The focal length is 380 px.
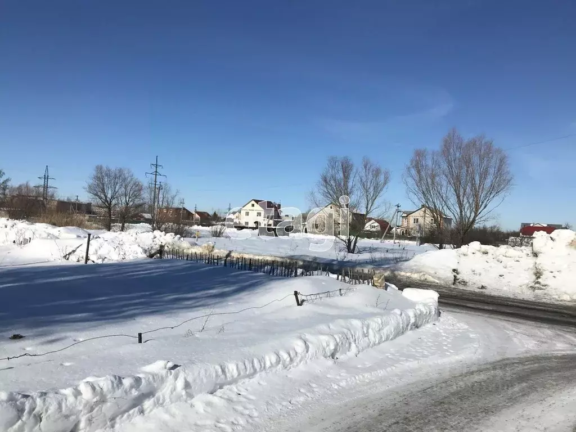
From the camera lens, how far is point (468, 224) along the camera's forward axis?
26453 millimetres

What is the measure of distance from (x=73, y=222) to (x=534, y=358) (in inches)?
1512

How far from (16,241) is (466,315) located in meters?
22.2

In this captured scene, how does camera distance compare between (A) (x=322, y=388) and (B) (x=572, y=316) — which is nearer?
(A) (x=322, y=388)

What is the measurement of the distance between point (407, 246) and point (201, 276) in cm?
3125

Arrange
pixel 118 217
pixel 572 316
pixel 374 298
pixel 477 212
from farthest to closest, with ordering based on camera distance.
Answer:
pixel 118 217 → pixel 477 212 → pixel 572 316 → pixel 374 298

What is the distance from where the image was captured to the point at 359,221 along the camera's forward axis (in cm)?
3148

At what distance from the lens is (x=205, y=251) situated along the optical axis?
93.0ft

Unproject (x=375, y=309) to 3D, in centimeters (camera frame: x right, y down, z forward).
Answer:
(214, 228, 935)

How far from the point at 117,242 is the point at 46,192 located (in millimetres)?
59709

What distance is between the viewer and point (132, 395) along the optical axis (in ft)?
13.7

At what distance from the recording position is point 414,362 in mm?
7062

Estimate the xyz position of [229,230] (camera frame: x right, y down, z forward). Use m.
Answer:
(-8.01, 2.03, 52.12)

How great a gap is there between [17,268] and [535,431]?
49.6 feet

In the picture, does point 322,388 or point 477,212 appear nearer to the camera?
point 322,388

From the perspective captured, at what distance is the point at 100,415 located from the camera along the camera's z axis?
12.9ft

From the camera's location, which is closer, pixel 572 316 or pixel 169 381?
pixel 169 381

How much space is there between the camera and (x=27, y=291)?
354 inches

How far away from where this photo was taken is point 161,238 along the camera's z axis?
886 inches

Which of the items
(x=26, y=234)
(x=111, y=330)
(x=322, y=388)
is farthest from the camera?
(x=26, y=234)

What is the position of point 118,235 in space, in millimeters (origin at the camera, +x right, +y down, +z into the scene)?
(-9892, 1169, 22375)

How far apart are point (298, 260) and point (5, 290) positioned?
1845 cm

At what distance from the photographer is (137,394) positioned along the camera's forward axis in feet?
13.8
